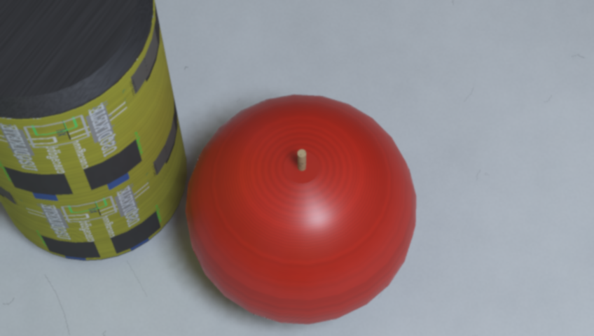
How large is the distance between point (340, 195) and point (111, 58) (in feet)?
0.277

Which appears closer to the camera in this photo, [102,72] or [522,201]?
[102,72]

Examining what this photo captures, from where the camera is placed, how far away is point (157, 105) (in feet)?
1.204

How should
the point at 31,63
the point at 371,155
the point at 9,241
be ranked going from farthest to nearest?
the point at 9,241
the point at 371,155
the point at 31,63

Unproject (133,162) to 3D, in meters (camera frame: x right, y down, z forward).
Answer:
(-0.049, -0.002, 0.375)

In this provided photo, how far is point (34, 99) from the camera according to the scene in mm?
324

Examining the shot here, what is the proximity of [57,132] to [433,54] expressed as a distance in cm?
17.7

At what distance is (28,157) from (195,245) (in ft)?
0.222

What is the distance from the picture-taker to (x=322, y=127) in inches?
15.01

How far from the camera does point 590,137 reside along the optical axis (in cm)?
45.3

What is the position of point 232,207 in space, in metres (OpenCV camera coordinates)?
(-0.019, 0.012, 0.375)

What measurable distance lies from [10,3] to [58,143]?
1.56 inches

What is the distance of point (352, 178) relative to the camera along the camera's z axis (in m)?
0.375

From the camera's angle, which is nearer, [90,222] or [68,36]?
[68,36]

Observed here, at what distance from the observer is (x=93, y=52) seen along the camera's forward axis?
32.9cm

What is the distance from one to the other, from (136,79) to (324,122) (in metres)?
0.069

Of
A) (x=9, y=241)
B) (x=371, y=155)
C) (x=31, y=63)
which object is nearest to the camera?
(x=31, y=63)

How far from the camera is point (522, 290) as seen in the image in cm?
43.0

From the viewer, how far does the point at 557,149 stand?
451mm

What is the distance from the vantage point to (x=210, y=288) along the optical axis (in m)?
0.431

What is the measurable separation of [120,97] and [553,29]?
0.199 metres

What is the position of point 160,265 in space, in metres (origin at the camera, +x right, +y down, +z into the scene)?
(-0.048, 0.034, 0.434)

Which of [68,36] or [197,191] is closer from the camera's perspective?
[68,36]
